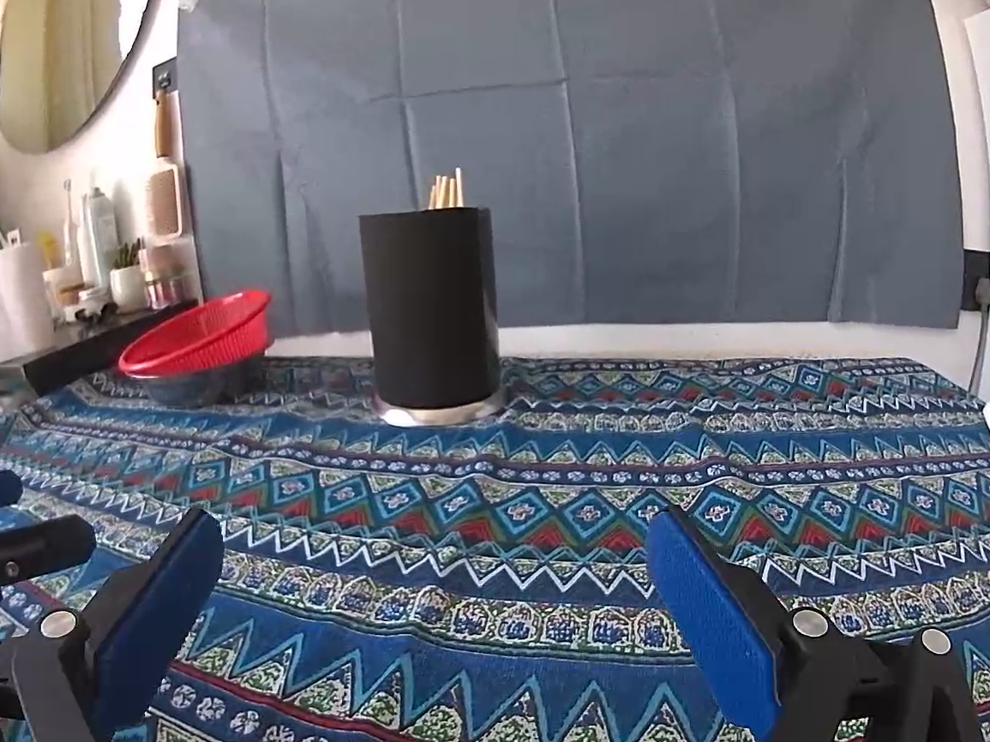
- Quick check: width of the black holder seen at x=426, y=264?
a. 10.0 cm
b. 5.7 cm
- a
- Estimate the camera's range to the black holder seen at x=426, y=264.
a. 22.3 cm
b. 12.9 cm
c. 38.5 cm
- c
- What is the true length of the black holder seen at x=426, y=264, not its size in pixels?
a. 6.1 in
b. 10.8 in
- a
